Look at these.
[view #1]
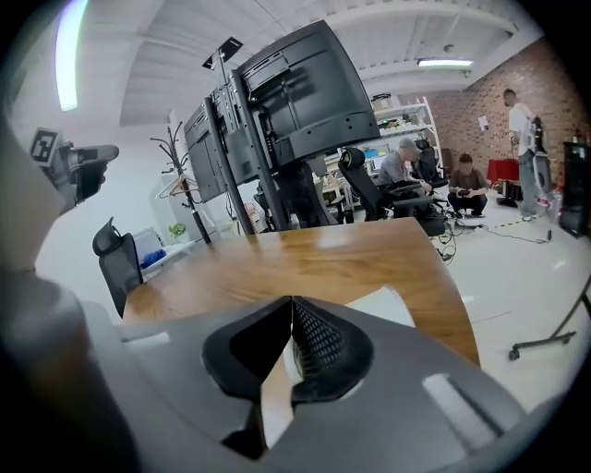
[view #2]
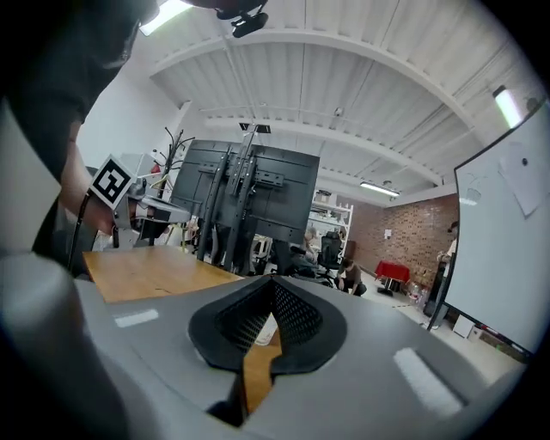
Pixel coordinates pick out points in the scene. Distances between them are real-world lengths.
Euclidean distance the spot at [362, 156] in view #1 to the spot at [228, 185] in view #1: 103.5 centimetres
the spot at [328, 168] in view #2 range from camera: 309.5 centimetres
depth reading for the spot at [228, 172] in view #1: 56.6 centimetres
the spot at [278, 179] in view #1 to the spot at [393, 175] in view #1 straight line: 124.3 centimetres
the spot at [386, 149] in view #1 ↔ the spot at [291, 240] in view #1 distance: 311.9 centimetres
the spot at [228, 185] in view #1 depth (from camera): 57.8 centimetres
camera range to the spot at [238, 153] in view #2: 82.1 centimetres
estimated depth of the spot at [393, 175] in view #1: 127.2 centimetres
